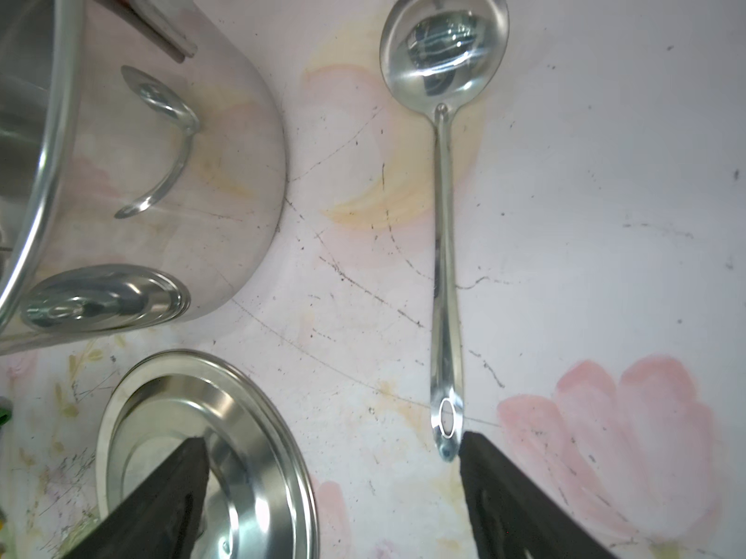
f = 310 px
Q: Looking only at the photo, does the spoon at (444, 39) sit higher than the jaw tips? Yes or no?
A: Yes
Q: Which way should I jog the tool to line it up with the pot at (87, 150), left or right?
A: left
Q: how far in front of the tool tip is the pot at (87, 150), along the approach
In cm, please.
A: 5.7
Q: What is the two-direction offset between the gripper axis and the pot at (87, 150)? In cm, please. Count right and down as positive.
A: [-8.9, -7.4]
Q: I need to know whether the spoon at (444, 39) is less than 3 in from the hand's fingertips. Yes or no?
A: No
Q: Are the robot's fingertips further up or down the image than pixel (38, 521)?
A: Up
